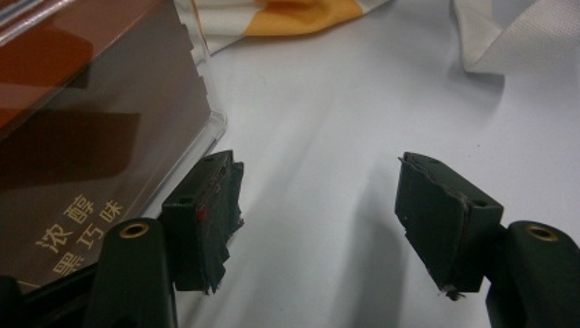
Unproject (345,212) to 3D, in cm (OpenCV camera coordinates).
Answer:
(2.1, 1.9, 11.6)

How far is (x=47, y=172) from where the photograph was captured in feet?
0.232

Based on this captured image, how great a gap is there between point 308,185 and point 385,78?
7.5 cm

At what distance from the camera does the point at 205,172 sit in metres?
0.078

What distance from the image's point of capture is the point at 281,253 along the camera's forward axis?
0.107 metres

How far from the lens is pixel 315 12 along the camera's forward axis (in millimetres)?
160

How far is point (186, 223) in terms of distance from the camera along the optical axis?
6.2 centimetres

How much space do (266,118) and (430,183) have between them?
8.5cm

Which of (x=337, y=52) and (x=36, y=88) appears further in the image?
(x=337, y=52)

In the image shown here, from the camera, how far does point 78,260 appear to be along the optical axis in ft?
0.287

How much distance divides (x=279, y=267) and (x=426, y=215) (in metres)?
0.053

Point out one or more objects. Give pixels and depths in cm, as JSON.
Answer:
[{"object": "brown chocolate box", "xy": [88, 137], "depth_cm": 7.8}]

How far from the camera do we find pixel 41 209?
0.072 m

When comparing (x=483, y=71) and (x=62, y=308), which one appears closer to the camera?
(x=62, y=308)

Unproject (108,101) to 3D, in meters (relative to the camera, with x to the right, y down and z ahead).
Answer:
(-0.049, -0.017, 0.080)

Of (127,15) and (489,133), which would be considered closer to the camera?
(127,15)

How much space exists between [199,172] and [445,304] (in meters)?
0.089

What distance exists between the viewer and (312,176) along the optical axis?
0.124 meters
